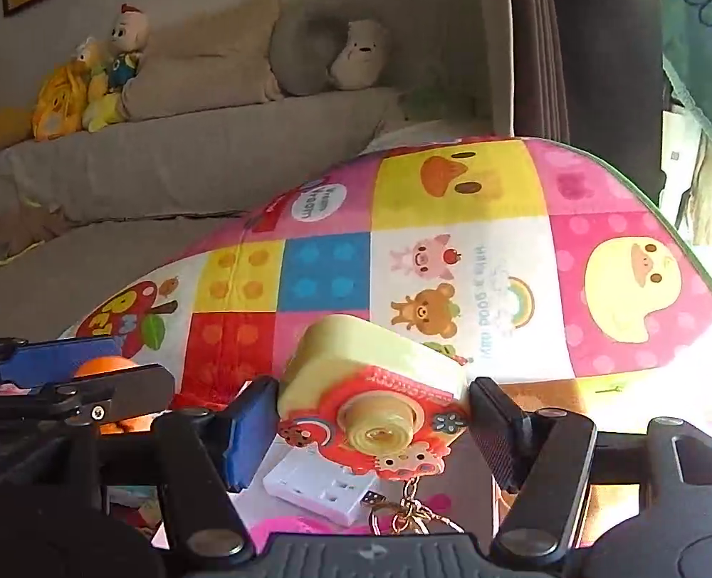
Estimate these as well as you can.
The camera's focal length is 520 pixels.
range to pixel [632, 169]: 99.3 cm
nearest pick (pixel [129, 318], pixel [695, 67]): pixel [129, 318]
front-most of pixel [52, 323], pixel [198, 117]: pixel [52, 323]
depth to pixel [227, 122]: 128.2 cm
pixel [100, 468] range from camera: 7.8 cm
